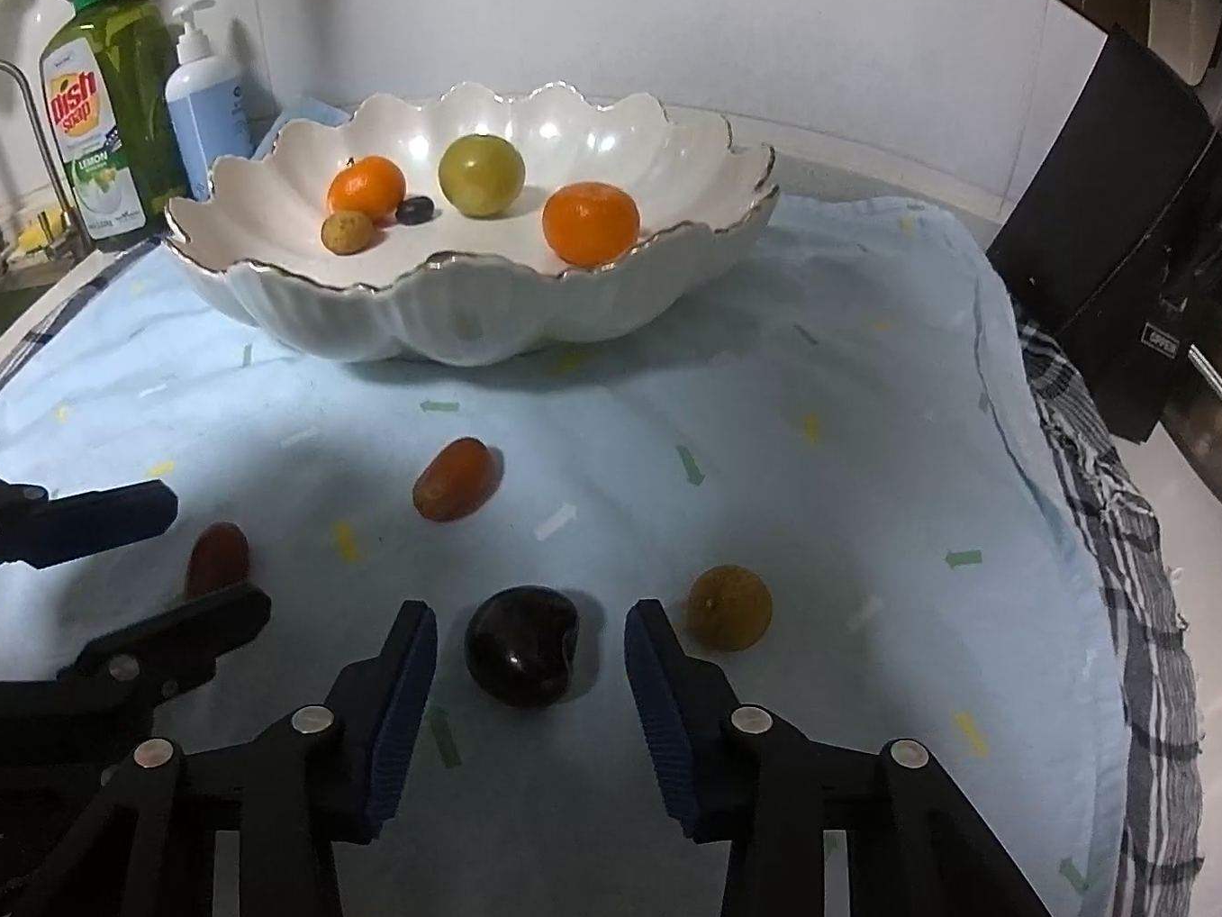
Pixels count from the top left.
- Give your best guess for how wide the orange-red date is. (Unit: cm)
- 2.1 cm
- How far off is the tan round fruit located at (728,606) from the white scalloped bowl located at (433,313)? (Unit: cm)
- 10.9 cm
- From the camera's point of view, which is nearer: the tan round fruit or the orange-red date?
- the tan round fruit
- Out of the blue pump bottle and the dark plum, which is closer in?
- the dark plum
